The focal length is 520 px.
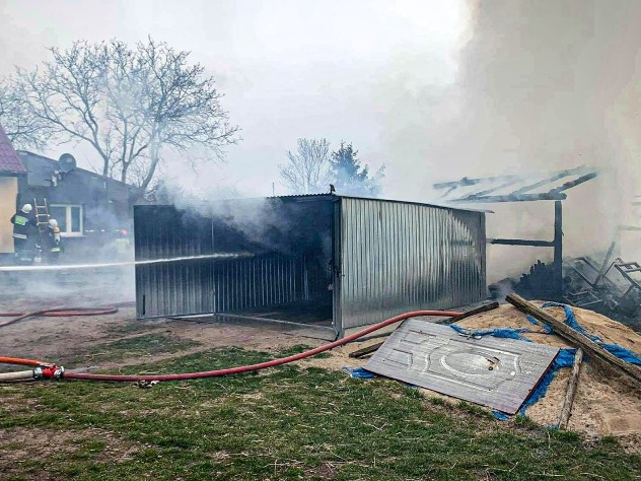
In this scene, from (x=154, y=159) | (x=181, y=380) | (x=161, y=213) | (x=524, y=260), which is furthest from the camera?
(x=154, y=159)

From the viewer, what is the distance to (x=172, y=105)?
70.4ft

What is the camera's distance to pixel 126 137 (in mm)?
26849

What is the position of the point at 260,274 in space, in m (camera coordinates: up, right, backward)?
(-0.77, -1.38, -11.79)

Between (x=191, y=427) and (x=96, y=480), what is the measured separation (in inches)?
46.4

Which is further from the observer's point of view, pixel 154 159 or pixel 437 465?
pixel 154 159

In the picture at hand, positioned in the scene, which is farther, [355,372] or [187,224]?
[187,224]

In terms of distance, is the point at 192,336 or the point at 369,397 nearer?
the point at 369,397

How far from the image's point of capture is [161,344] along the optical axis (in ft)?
27.6

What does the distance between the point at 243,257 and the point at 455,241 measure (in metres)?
4.75

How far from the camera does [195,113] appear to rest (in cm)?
2150

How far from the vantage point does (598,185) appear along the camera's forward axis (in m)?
17.5

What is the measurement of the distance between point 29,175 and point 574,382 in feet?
81.2

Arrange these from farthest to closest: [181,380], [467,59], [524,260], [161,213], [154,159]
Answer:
[154,159], [467,59], [524,260], [161,213], [181,380]

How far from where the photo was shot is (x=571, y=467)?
13.9 ft

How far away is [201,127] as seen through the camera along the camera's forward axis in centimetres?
2185

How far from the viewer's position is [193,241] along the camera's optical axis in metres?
10.9

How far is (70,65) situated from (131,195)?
6.40 metres

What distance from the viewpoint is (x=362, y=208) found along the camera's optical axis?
9068mm

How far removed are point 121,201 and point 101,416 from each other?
21.3 m

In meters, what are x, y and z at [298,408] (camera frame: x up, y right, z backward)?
(-1.72, -0.23, -5.38)

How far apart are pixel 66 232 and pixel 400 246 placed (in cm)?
1745

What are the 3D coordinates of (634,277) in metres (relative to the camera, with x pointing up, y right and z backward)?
(-1.02, 8.62, -15.24)
